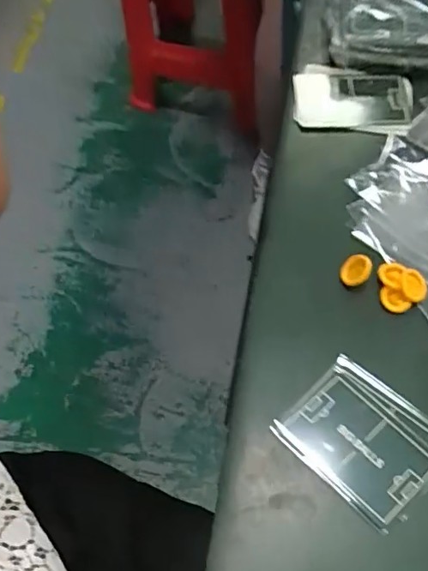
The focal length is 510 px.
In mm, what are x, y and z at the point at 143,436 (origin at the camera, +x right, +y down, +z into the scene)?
(-151, 321, 1071)

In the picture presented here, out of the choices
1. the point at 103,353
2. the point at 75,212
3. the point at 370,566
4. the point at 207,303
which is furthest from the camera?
the point at 75,212

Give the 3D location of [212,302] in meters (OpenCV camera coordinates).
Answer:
(0.001, 0.054, 1.331)

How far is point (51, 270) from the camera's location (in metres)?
1.359

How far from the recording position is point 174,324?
1.353 m

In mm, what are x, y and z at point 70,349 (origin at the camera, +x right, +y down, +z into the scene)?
(-319, 159, 1233)

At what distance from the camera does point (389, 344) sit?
12.27 inches

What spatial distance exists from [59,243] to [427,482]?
1.277 m

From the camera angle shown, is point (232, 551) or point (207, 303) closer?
point (232, 551)

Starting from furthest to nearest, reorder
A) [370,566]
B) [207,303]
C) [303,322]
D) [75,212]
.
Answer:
1. [75,212]
2. [207,303]
3. [303,322]
4. [370,566]

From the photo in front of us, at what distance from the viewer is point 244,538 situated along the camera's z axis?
0.249 metres

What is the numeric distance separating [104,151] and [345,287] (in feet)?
4.518

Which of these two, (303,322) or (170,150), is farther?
(170,150)

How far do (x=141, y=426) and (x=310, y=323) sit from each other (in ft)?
2.752

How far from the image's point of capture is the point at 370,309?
1.065 feet

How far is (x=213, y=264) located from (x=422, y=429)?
1.068m

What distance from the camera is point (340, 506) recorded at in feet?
0.817

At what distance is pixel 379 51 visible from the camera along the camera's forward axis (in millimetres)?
439

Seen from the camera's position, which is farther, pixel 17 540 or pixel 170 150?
pixel 170 150

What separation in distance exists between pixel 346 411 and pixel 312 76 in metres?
0.267

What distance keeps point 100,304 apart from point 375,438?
109.1 centimetres

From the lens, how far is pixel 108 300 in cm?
131.1

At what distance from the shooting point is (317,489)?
256 mm
